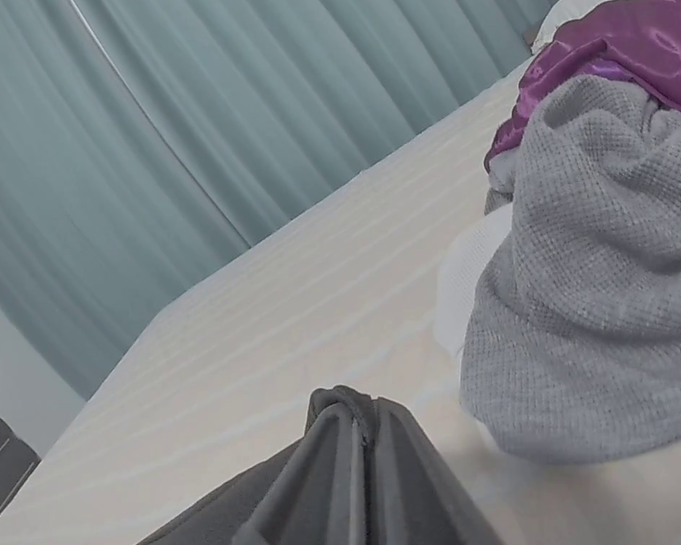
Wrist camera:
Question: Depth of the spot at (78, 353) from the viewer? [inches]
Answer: Its depth is about 75.7 in.

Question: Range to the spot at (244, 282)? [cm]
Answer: Somewhere near 80.8 cm.

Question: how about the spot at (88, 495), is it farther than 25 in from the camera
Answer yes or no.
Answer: no

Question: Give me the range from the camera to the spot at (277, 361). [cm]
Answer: That's 41.3 cm.

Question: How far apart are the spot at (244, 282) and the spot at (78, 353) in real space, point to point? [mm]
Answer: Close to 1785 mm.

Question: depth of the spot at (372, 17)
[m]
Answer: It's 1.108 m away.

